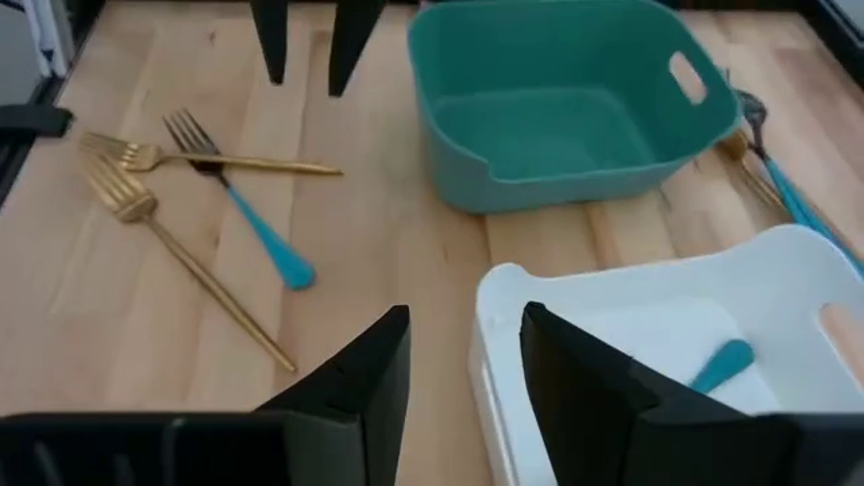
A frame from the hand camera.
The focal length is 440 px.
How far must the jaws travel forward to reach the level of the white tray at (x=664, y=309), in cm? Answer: Roughly 15.7cm ahead of the tips.
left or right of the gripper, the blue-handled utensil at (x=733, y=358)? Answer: Easy: right.
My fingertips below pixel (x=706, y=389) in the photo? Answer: No.
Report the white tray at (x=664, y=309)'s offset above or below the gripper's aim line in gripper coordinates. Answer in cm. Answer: Move 8.4cm down.
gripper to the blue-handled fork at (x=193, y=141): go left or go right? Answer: I'd say left.
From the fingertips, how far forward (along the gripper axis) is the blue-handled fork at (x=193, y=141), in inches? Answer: About 9.6in, forward only.
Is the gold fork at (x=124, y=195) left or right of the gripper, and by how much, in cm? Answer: I'd say 22.4cm left.
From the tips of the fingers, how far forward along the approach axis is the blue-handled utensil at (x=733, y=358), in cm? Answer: Around 12.9cm forward.
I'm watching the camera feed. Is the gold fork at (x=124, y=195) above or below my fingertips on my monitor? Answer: The gold fork at (x=124, y=195) appears above the fingertips in the frame.
